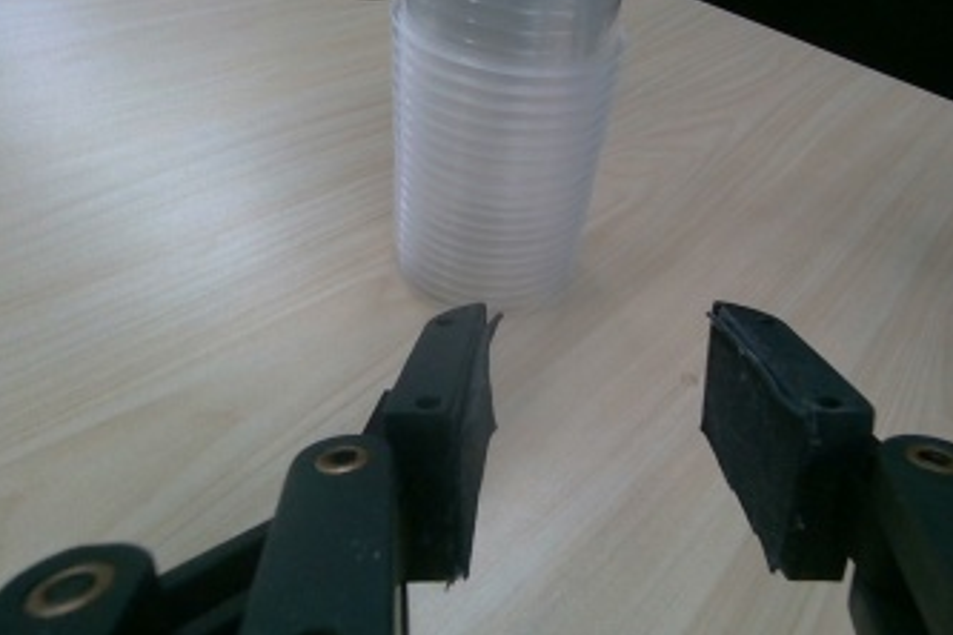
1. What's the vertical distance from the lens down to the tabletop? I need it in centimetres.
16.1 cm.
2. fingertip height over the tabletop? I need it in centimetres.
7.8 cm.
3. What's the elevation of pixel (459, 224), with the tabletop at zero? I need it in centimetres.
3.7 cm.
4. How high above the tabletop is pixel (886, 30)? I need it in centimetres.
1.6 cm.
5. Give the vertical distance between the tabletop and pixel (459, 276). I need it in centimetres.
1.6 cm.
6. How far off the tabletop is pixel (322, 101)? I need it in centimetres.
0.0 cm.
